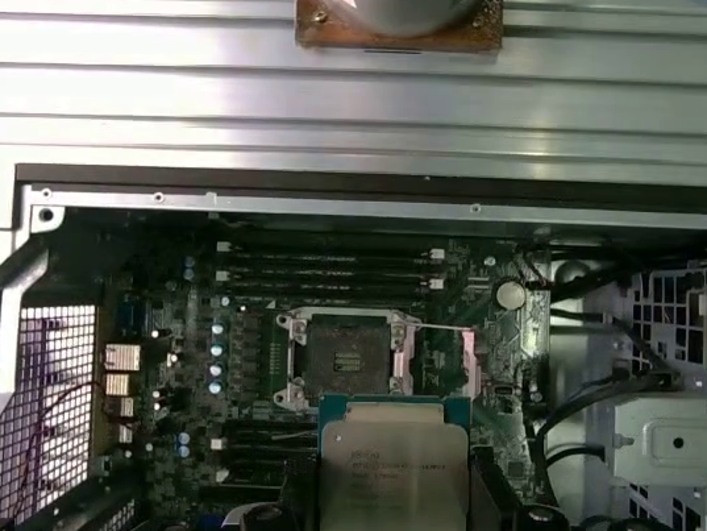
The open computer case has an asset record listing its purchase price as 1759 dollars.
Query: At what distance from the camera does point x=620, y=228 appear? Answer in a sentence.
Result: From where the picture was taken, point x=620, y=228 is about 231 millimeters away.
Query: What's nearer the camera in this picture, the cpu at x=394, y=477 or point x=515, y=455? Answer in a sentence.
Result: Looking at the cpu at x=394, y=477 and point x=515, y=455, the camera sits closer to the cpu at x=394, y=477.
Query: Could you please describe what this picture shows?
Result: A gripper holds a processor with a metal lid above an open computer case, where a green circuit board with an empty socket, memory slots and black cables can be seen, next to a ridged silvery metal surface.
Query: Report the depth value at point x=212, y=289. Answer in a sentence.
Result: Along the camera's viewing axis, point x=212, y=289 is 373 millimeters out.
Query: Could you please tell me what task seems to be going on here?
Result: Installing a processor in a computer
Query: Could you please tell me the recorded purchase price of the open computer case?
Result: 1759 dollars
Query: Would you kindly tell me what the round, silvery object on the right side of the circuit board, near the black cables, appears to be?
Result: It appears to be a coin cell battery.
